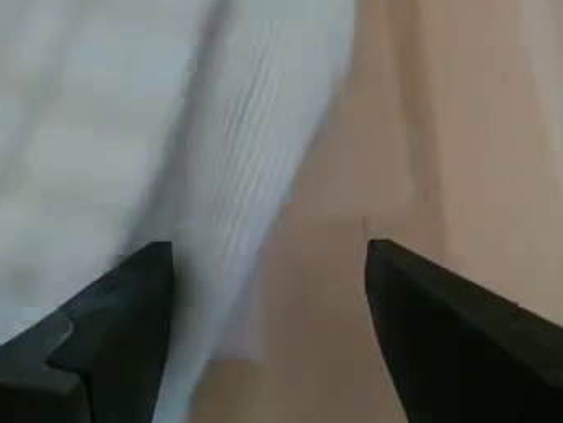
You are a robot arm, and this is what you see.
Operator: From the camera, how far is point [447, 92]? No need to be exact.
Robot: 16 centimetres
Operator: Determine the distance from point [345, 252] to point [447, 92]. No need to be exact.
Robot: 6 centimetres
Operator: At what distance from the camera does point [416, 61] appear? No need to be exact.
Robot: 15 centimetres
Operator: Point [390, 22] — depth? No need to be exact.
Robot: 16 centimetres
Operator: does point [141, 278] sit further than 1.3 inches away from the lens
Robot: Yes
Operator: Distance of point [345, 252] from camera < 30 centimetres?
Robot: Yes
